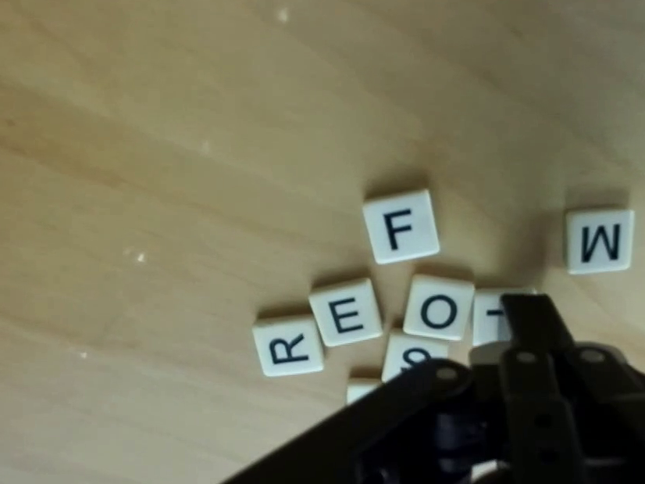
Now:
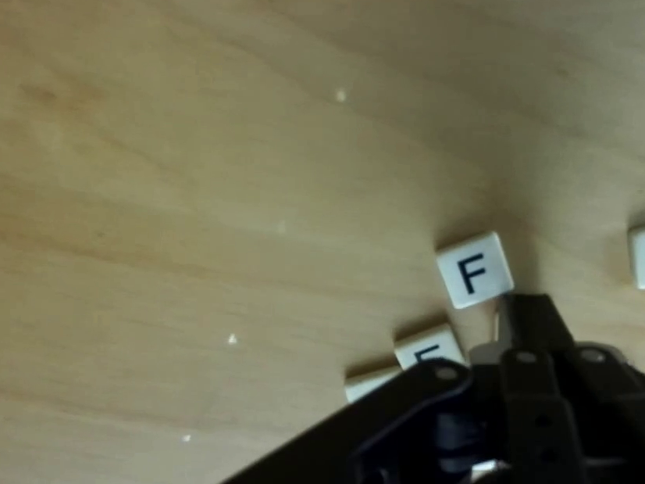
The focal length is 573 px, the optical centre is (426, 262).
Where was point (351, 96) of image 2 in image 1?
[294, 18]
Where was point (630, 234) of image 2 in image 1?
[566, 215]
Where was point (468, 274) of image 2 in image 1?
[393, 229]
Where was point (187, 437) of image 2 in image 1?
[83, 354]
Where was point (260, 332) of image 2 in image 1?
[172, 256]
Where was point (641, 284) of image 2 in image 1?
[571, 269]
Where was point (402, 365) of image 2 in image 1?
[316, 314]
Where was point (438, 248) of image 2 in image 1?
[366, 197]
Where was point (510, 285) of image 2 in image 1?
[436, 248]
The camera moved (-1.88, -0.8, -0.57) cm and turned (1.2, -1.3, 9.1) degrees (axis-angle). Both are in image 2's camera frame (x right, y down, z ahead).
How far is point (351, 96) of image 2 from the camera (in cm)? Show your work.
Match in image 1: (294, 18)
Lens distortion: small
Corrected for the turn = (294, 18) rotated by (-1.2, 1.3, -9.1) degrees = (273, 56)
Parallax in x = 273 − 351 = -78 px
Pixels from centre = 273 − 426 = -153 px
Depth = (focal length × move right − pixels from centre × move ahead) ÷ parallax = (573 × (-1.88) − (-153) × (-0.57)) ÷ (-78) = (-1077.24 − 87.21) ÷ (-78) = -1164.45 ÷ (-78) = 14.9 cm
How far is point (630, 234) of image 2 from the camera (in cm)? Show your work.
Match in image 1: (566, 215)
Lens distortion: small
Corrected for the turn = (566, 215) rotated by (-1.2, 1.3, -9.1) degrees = (571, 204)
Parallax in x = 571 − 630 = -59 px
Pixels from centre = 571 − 426 = 145 px
Depth = (focal length × move right − pixels from centre × move ahead) ÷ parallax = (573 × (-1.88) − 145 × (-0.57)) ÷ (-59) = (-1077.24 − (-82.65)) ÷ (-59) = -994.59 ÷ (-59) = 16.9 cm
